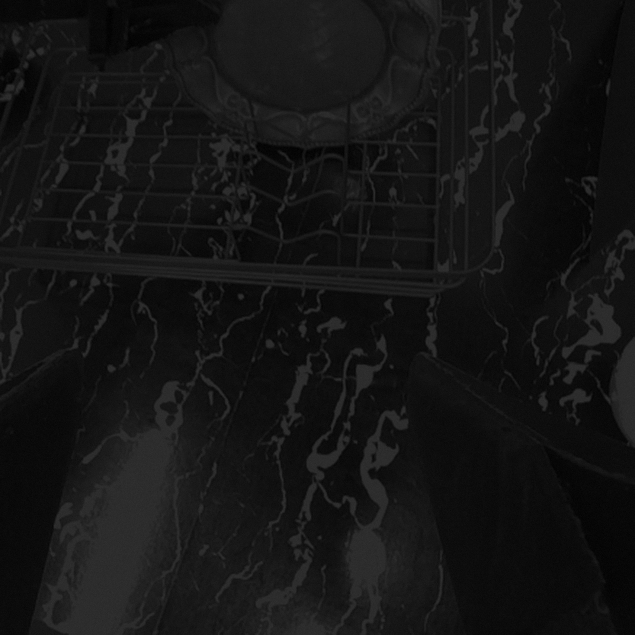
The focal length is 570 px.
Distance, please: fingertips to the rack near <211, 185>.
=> About 40.1 cm.
